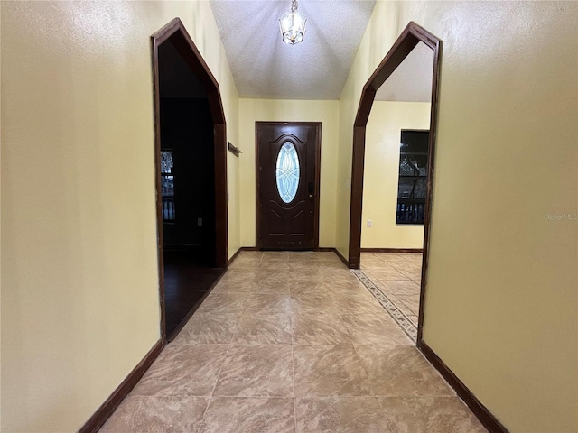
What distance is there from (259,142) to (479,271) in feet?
12.0

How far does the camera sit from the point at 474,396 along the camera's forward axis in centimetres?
119

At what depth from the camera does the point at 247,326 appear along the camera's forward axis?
6.34 ft

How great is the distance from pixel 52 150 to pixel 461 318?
5.73 ft

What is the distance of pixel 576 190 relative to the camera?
31.4 inches

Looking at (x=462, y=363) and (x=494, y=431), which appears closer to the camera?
(x=494, y=431)

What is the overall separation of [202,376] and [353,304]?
1.36m

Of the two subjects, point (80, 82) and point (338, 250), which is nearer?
point (80, 82)

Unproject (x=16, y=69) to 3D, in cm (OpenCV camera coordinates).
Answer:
(-74, -40, 75)

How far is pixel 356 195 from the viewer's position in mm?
3322

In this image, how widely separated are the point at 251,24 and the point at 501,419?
3571mm

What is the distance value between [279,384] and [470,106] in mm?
1591

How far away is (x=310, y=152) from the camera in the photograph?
4.33m

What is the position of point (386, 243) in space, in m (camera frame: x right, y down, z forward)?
(1.59, 0.43, 4.48)

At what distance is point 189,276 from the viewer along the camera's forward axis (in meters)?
3.10

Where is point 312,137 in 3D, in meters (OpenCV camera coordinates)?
(0.36, -1.23, 4.31)

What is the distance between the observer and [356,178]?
3.29 metres

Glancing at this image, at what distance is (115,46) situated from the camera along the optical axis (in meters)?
1.18

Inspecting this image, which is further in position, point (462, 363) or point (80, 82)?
point (462, 363)

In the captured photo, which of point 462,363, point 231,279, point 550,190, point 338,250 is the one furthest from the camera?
point 338,250

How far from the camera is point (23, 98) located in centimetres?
77

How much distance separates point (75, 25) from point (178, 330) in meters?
1.69

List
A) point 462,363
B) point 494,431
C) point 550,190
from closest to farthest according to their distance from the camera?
point 550,190 → point 494,431 → point 462,363
